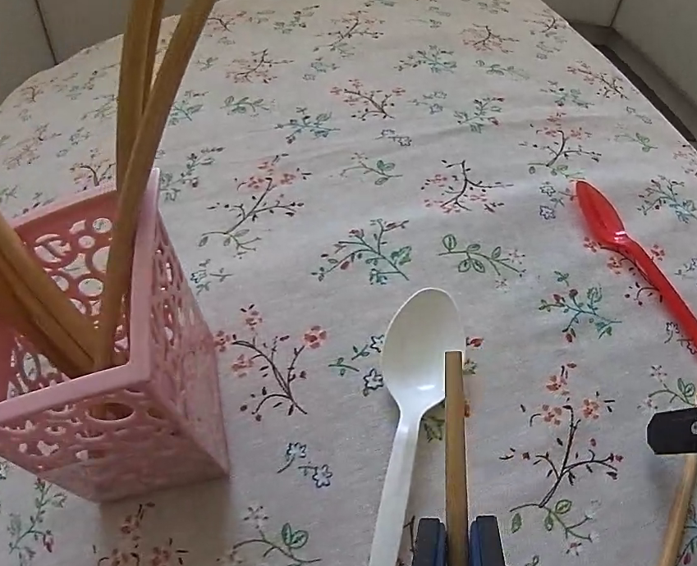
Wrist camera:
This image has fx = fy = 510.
Pixel column 621, row 403 or pixel column 318, row 94: which one is farther away from the camera?
Answer: pixel column 318, row 94
Is the separation between pixel column 320, row 20 and the camera under 60cm? Return a boolean.
Answer: True
What's the camera's distance to pixel column 31, row 344 (centimeters)? Digits only.
Answer: 16.2
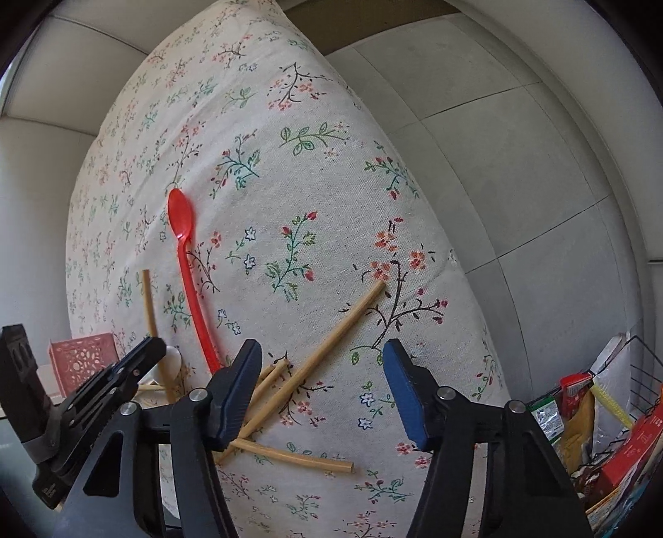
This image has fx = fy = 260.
Pixel column 399, row 445 or pixel column 156, row 413: which one is farther away from the camera?
Answer: pixel column 399, row 445
Is the separation between pixel column 458, row 301 and the camera under 27cm? Return a boolean.
Answer: True
What's the camera's distance to pixel column 429, row 254 (centimeters)? Digits only.
Answer: 12.5
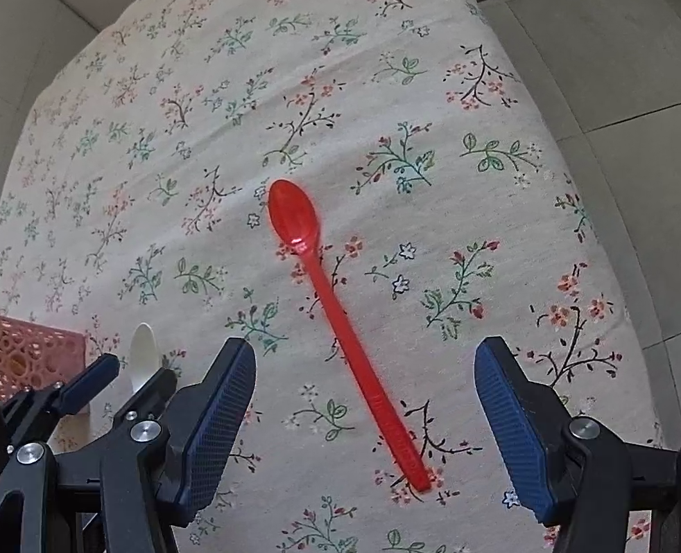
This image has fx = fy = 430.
Pixel column 308, row 167 or pixel column 559, row 490: which one is farther away from the camera?
Answer: pixel column 308, row 167
Is the separation between pixel column 202, row 267 and the camera under 60cm? Return a boolean.
Answer: True
What's the camera's distance to pixel column 329, row 245 (centimeters)? Digits only.
Answer: 24.2
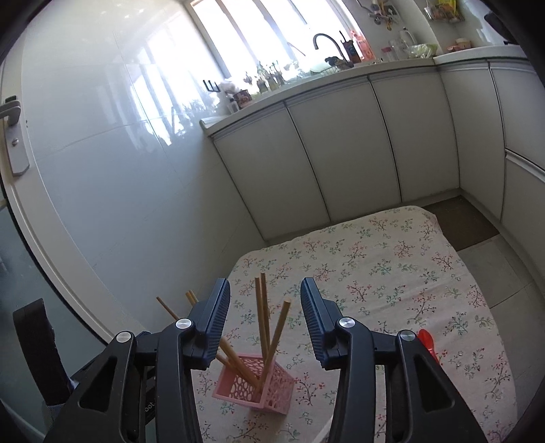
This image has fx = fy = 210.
Pixel column 279, row 261 or pixel column 334, row 181: which one is farther away from the camera?
Answer: pixel column 334, row 181
Is the separation between pixel column 229, row 219 and the camera under 80cm? Return a boolean.
Answer: False
What's the camera's distance to pixel column 390, row 149 (centimeters)? Digits only.
Answer: 80.1
